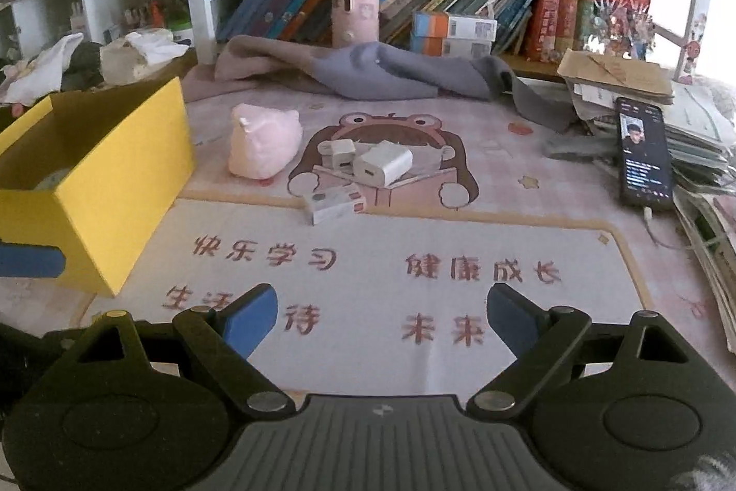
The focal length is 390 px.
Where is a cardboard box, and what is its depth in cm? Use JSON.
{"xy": [115, 150], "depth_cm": 27.8}
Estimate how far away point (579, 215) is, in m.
0.38
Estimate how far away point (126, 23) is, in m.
0.84
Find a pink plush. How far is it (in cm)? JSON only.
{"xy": [264, 136], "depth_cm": 38.2}
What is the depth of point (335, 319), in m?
0.28
